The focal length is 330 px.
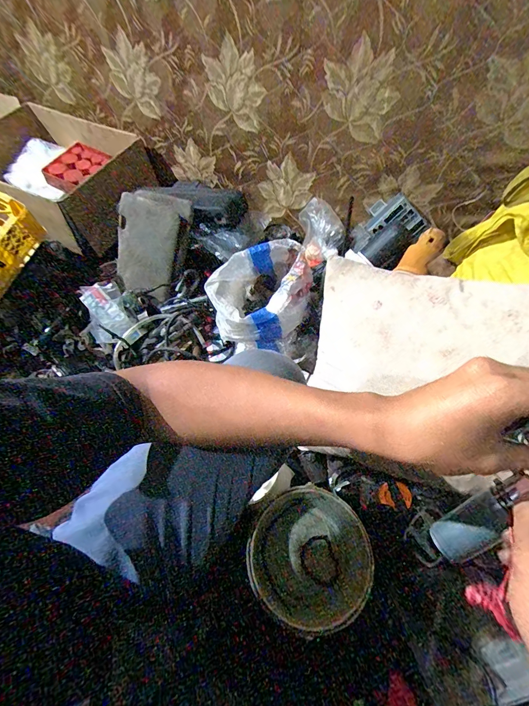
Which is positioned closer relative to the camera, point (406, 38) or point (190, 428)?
point (190, 428)

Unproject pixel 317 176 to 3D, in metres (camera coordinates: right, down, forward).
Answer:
(0.132, -0.440, 0.820)

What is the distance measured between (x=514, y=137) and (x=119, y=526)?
35.75 inches

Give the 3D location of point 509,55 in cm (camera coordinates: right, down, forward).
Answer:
(40.7, -49.4, 54.8)

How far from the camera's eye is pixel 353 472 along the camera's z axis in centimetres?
66.7

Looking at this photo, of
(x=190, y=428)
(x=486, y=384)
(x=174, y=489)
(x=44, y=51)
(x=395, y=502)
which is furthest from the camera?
(x=44, y=51)

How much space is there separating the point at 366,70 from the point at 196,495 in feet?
2.66

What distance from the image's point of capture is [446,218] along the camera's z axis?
766 millimetres

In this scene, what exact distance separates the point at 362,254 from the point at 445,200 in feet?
0.69

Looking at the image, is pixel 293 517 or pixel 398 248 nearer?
pixel 293 517

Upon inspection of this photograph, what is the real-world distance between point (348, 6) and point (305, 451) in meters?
0.84

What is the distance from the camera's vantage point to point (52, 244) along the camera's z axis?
2.664 ft

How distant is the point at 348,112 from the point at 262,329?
0.49 metres

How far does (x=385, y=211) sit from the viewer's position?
30.61 inches

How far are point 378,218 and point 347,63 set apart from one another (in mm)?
303

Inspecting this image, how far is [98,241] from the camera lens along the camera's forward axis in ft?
2.97

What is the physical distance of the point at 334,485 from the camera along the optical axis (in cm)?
67.1

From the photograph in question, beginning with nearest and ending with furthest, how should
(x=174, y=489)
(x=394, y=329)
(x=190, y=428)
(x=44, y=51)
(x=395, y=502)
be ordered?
(x=190, y=428)
(x=174, y=489)
(x=394, y=329)
(x=395, y=502)
(x=44, y=51)

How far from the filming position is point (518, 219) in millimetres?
503

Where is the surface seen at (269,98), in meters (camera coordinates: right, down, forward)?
(0.010, -0.580, 0.754)

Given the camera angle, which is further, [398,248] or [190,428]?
[398,248]

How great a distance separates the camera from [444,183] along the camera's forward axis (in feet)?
2.36

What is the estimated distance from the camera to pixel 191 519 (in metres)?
0.40
